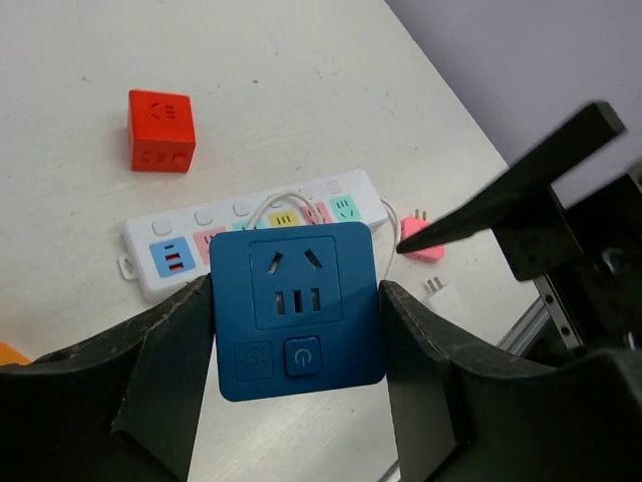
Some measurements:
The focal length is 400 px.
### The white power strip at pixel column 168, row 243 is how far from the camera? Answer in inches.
About 14.6 inches.

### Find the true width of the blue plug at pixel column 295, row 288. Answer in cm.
About 5.7 centimetres.

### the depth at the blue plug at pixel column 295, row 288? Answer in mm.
About 139 millimetres.

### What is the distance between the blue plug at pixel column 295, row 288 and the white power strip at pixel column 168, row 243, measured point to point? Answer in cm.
About 26.7 centimetres.

